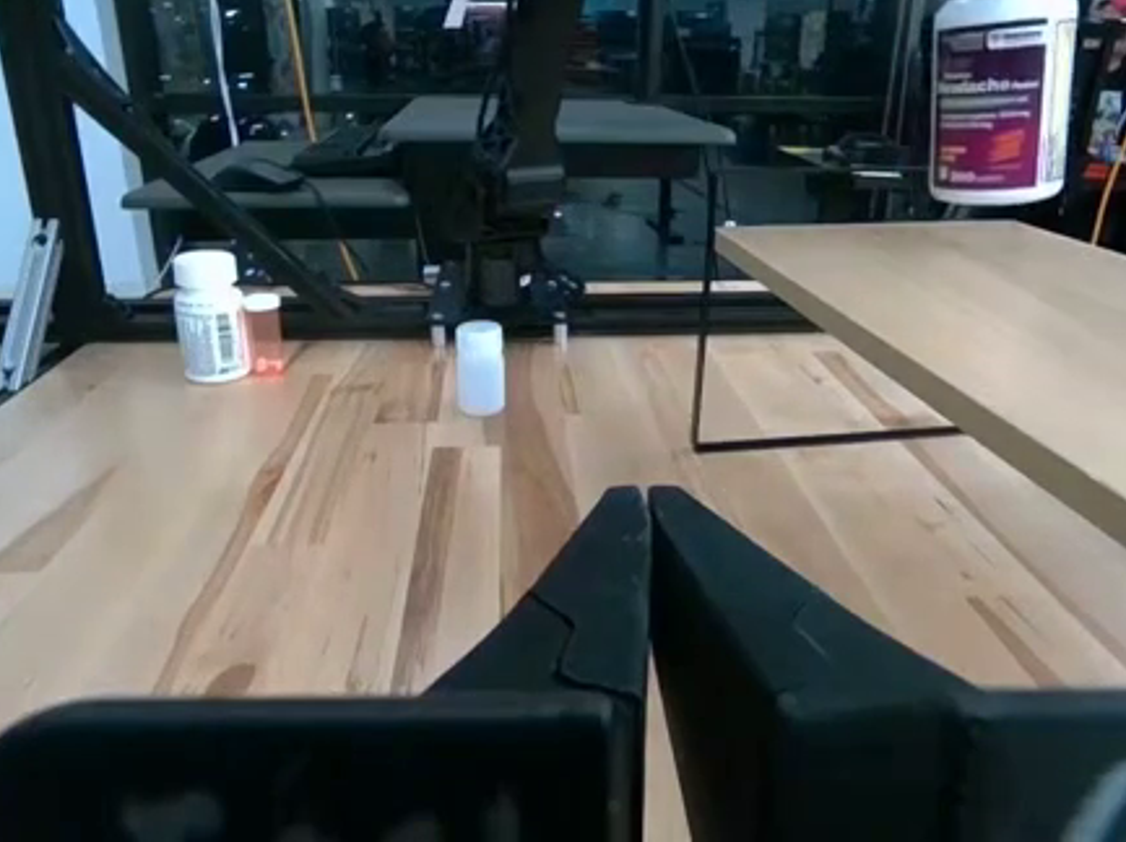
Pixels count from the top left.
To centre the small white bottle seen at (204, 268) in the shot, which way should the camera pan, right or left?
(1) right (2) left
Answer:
(2)
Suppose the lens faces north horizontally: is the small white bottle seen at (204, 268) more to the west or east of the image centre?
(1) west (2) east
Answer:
(1)
